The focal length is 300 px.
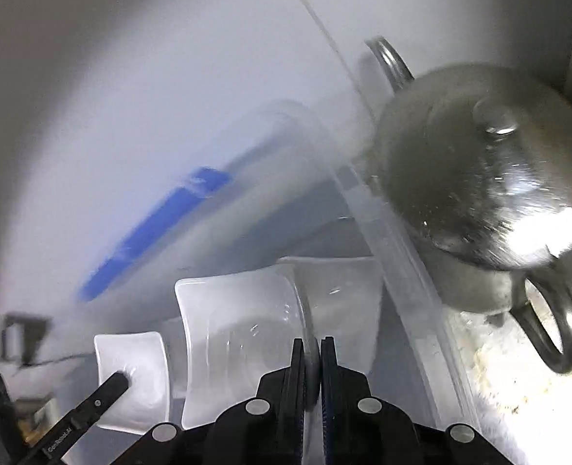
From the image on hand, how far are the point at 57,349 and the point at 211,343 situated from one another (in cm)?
44.6

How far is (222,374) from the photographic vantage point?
15.0cm

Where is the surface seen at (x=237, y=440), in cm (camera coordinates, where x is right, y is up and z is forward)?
(-1.3, -5.0, 5.9)

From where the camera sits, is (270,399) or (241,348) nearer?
(270,399)

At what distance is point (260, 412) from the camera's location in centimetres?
7.1

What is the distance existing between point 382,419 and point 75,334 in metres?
0.49

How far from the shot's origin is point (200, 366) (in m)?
0.15

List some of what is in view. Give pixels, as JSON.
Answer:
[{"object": "steel kettle", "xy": [491, 177]}]

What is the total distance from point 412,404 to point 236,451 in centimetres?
19.2

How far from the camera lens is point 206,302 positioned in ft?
0.54

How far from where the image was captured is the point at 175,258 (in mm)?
314

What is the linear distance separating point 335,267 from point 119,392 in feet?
0.59

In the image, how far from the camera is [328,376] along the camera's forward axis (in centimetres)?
9.0

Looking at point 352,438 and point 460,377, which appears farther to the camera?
point 460,377

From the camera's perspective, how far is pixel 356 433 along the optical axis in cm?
6.4

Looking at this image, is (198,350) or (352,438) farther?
(198,350)

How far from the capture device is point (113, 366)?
0.607 ft

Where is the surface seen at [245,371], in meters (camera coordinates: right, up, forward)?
(-0.023, -0.074, 0.148)
